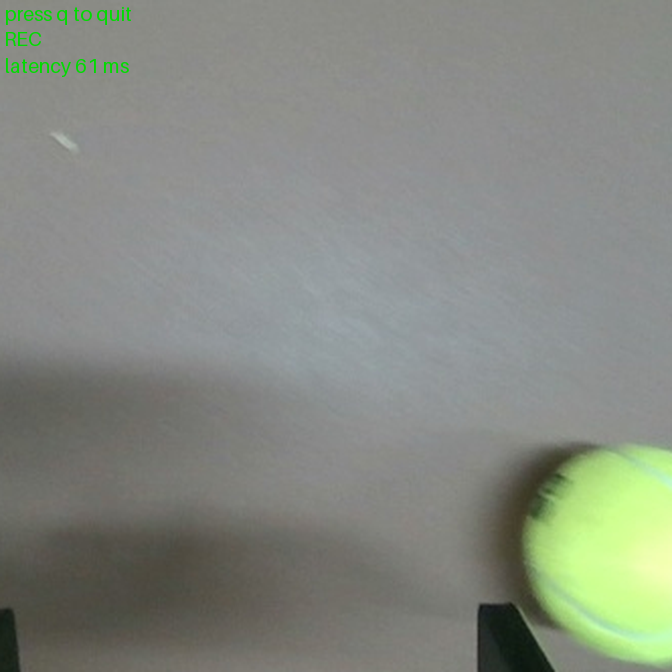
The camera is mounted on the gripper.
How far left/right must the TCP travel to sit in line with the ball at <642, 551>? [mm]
111 mm to the right.

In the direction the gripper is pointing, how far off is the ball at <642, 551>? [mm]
About 61 mm.

